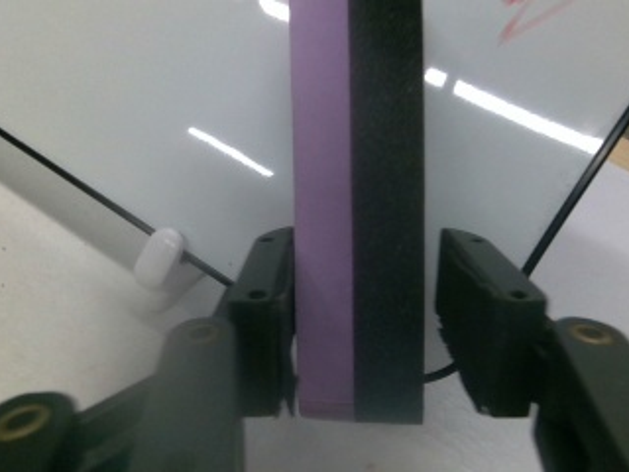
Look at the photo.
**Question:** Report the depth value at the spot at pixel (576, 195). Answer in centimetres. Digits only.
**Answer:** 12.2

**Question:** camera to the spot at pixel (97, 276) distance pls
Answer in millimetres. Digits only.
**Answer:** 171

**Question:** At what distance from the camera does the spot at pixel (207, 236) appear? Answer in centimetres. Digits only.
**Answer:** 14.9

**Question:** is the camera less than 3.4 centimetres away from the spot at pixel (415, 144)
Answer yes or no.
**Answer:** no

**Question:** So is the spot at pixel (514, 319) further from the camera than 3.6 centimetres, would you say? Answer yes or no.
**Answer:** yes

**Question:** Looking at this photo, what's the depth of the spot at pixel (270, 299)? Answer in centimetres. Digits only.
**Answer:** 7.3

